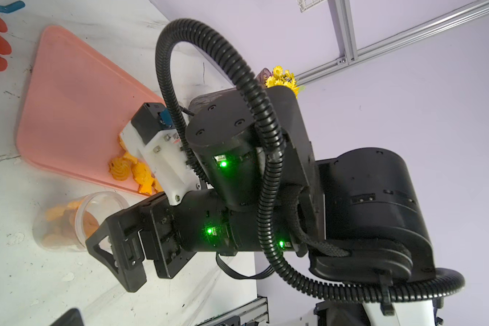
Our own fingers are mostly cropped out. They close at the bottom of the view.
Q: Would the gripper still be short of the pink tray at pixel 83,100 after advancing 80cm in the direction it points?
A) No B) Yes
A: A
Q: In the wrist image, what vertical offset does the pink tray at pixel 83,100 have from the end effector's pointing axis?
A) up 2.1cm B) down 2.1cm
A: A
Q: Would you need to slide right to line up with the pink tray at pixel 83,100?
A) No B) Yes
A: A
